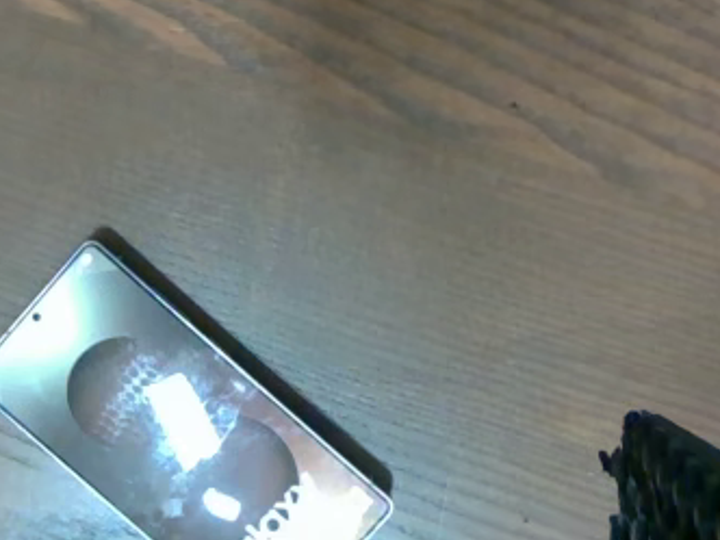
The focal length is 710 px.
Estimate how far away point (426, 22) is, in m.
0.288
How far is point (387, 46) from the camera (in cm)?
28.8
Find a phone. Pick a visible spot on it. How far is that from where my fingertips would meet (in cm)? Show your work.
Where the fingertips would meet: pixel (307, 452), depth ≈ 9.5 cm
Phone: pixel (103, 374), depth ≈ 27.7 cm
Forward = object depth - fingertip depth = 27.7 - 9.5 = 18.2 cm
Right of the fingertips ≈ -8.3 cm
Down from the fingertips ≈ 3.4 cm
Distance = √(forward² + right² + down²) = √(18.2² + (-8.3)² + 3.4²) = 20.3 cm
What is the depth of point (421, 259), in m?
0.289
